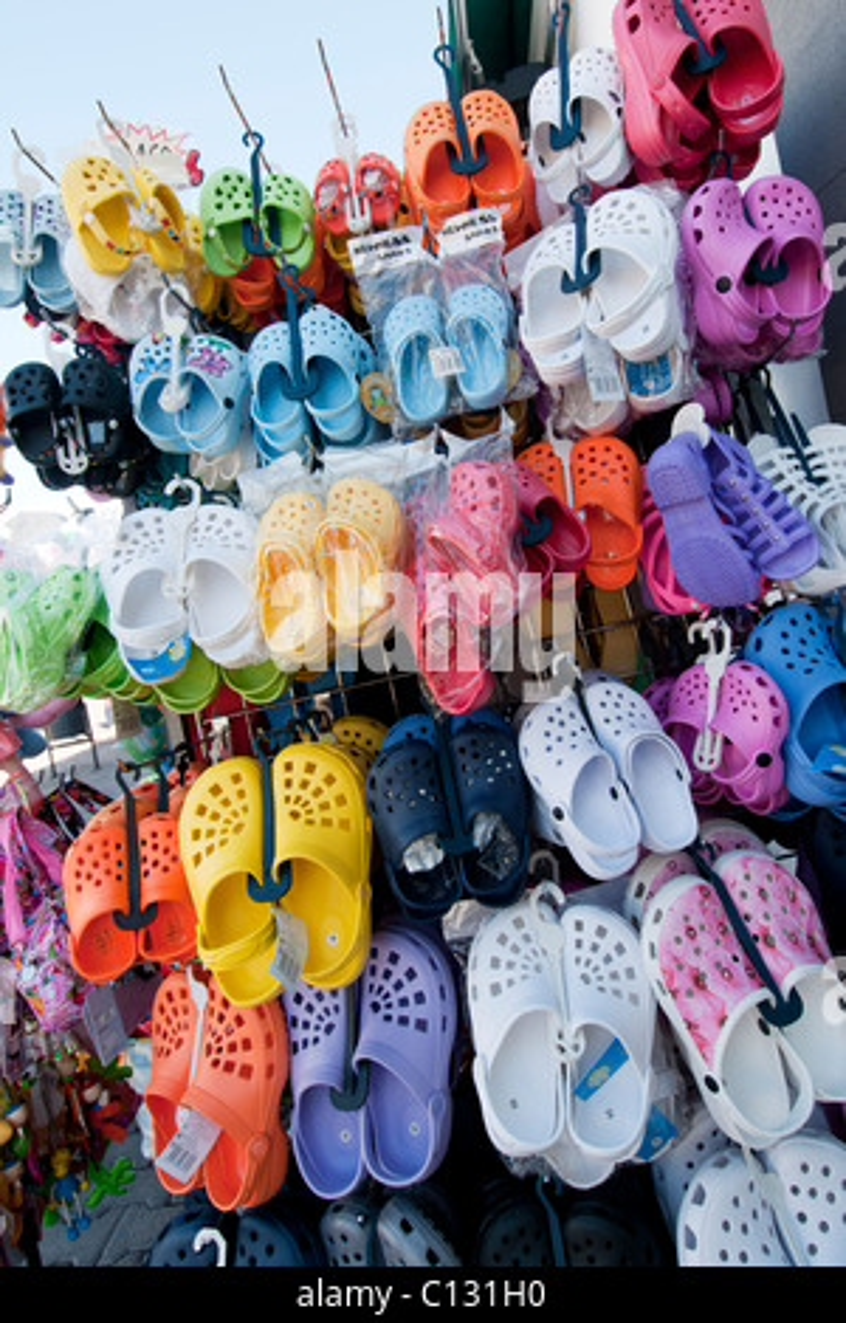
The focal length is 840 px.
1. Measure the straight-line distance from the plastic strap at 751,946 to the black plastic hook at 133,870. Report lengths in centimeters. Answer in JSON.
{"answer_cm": 59.0}
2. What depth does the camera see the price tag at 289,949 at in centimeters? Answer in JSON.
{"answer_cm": 75.2}
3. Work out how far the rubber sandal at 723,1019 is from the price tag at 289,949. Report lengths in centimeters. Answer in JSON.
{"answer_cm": 38.4}
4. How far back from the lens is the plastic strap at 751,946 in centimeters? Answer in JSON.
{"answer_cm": 75.9}
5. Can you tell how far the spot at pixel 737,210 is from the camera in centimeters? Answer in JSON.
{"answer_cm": 80.0}
